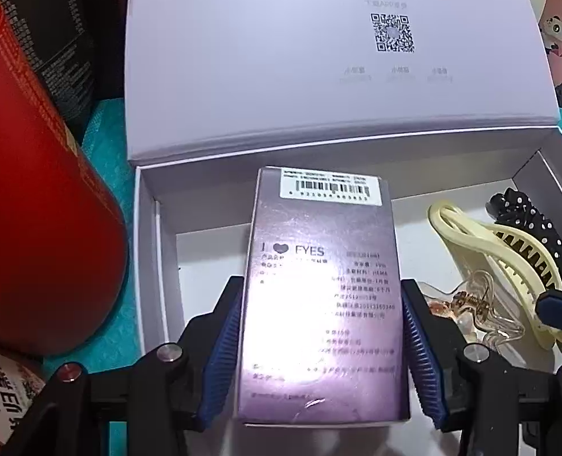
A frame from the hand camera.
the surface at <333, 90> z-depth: 13 centimeters
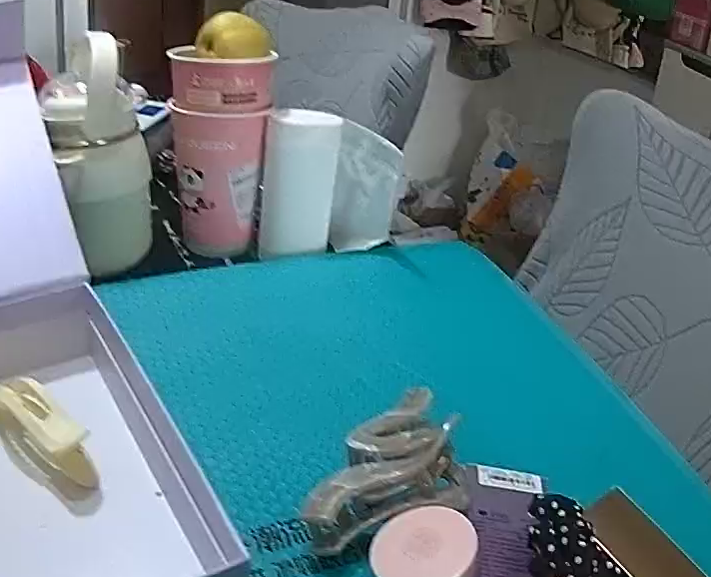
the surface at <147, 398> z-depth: 28 centimeters
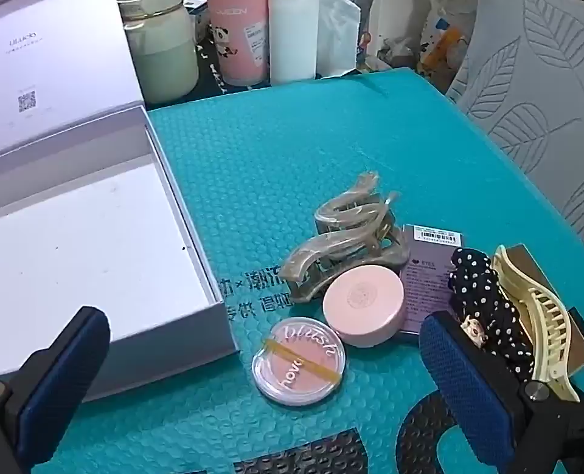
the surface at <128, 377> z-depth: 19 centimeters
